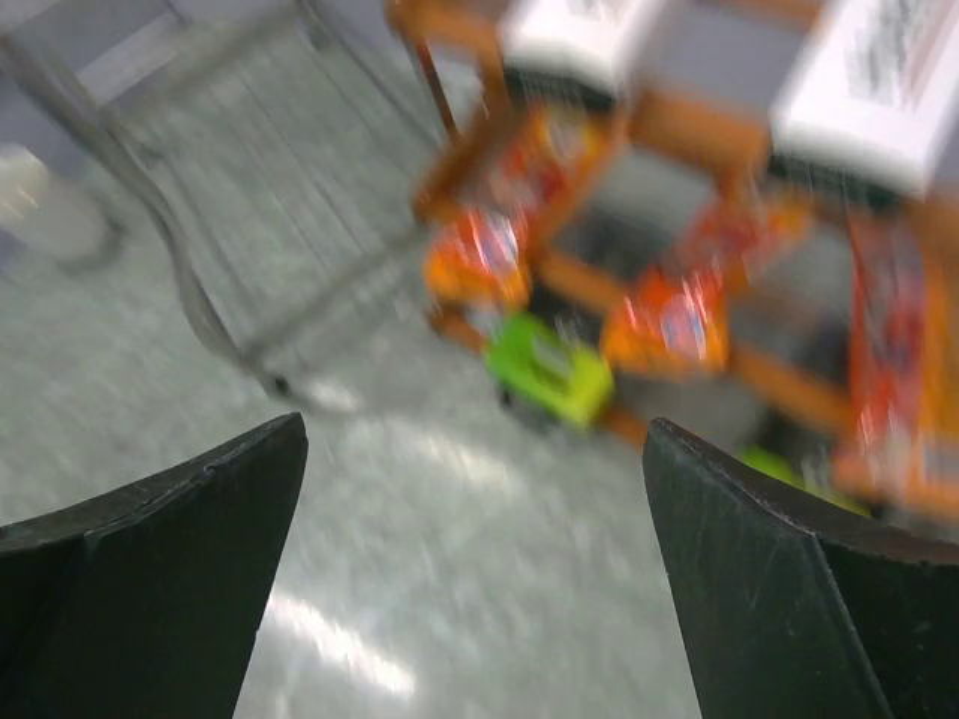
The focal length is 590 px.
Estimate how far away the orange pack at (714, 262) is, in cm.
36.5
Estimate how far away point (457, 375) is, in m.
0.56
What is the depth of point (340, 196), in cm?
65.2
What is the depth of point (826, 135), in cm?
22.1
